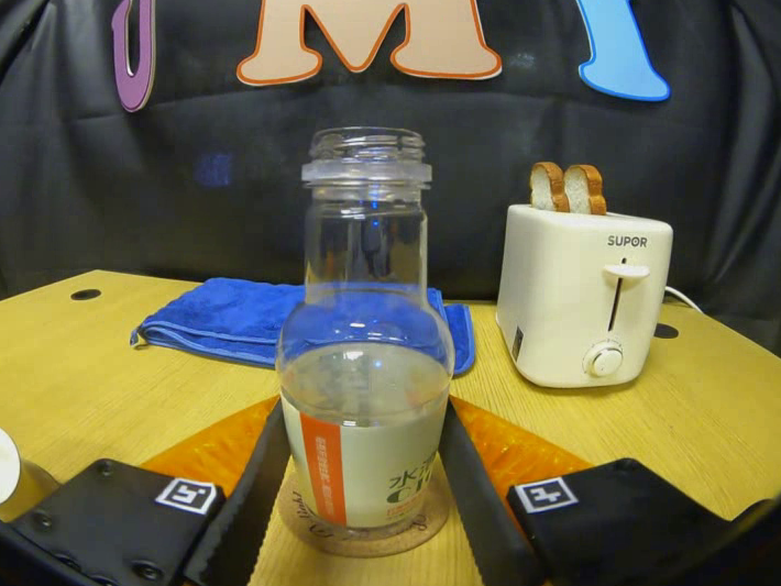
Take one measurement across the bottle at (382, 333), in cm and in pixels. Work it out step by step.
Real size: about 5.2 cm
Edge pixels: (283, 326), (450, 339)
Apparent size = sqrt((450 - 283)^2 + (339 - 326)^2) = 168 px
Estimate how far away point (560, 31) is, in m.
0.361
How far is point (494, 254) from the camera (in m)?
0.474
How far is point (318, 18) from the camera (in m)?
0.405
